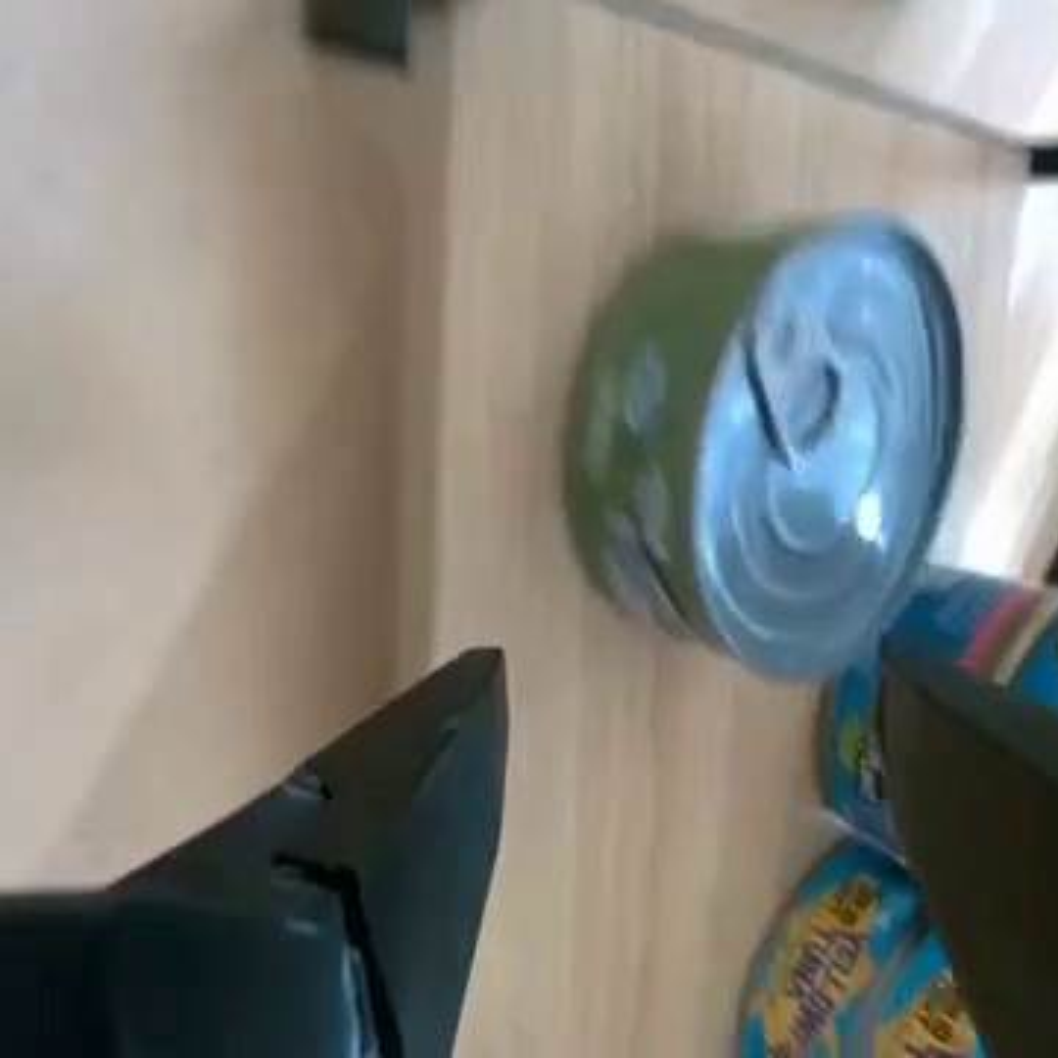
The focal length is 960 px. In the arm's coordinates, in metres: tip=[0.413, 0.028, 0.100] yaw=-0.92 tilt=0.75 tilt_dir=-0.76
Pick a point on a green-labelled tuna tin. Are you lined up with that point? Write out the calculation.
Green-labelled tuna tin: at (765, 383)
Going straight down, the gripper lands at: (276, 519)
Error right in the picture ≈ 0.055 m
Error up in the picture ≈ 0.028 m
Picture right, in the arm's axes = (cos(yaw), sin(yaw)) = (cos(-0.92), sin(-0.92)) = (0.606, -0.796)
Picture up, in the arm's axes = (-sin(yaw), cos(yaw)) = (0.796, 0.606)
Move = error right · picture right + error up · picture up = 0.055 · (0.606, -0.796) + 0.028 · (0.796, 0.606) = (0.056, -0.027) m
New position = tip + move = (0.413, 0.028) + (0.056, -0.027) = (0.469, 0.001) m
Distance to move = √(0.056² + (-0.027)²) = 0.062 m
Lined up (within 0.02 m)? 0.062 ≥ 0.02, so no
